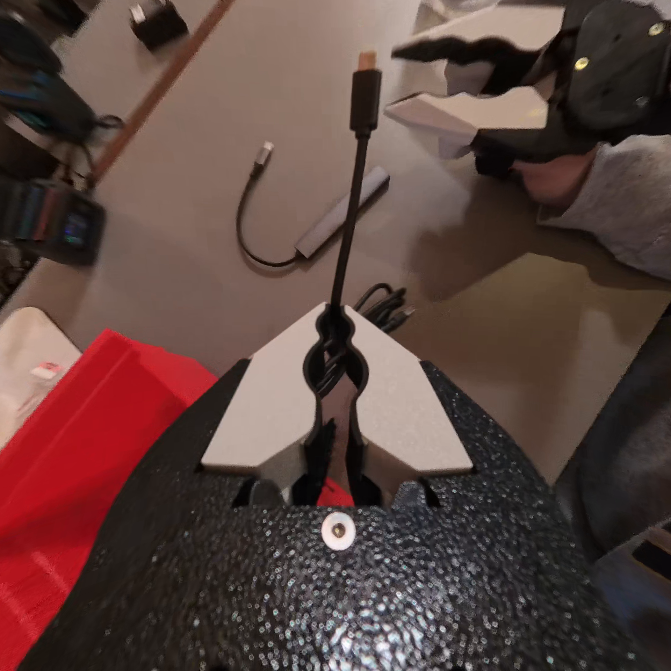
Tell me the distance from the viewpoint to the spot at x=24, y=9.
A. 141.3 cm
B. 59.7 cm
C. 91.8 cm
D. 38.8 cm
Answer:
A.
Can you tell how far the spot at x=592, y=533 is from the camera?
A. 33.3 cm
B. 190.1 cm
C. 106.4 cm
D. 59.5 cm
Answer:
A.
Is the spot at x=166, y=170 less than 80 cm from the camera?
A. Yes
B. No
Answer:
A.
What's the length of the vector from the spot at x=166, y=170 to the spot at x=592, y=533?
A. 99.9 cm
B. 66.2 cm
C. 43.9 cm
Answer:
B.
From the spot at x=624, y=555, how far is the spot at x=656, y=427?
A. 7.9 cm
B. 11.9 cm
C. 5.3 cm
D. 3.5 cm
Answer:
B.
